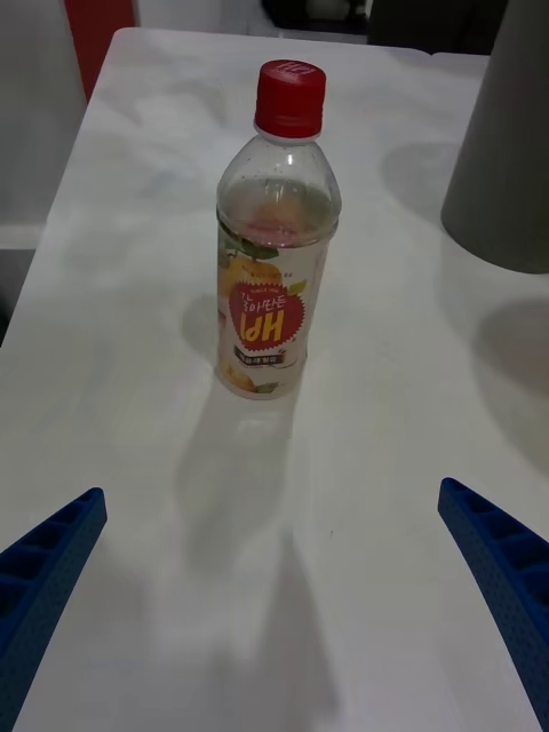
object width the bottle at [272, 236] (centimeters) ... 6
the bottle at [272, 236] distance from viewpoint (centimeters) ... 22
